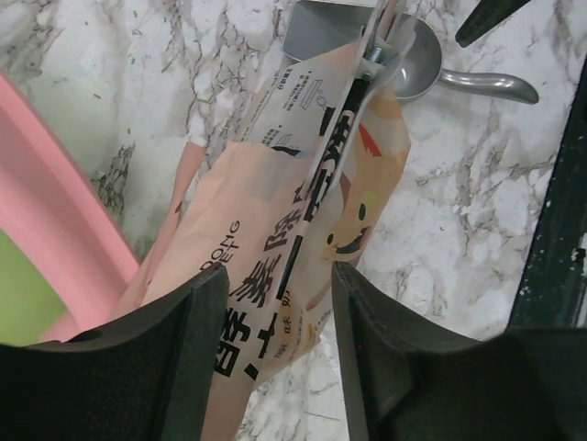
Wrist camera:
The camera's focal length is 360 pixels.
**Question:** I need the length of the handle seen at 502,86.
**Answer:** 0.083 metres.

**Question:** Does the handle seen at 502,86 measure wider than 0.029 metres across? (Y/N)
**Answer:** N.

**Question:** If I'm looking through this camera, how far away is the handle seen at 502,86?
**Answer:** 0.306 metres.

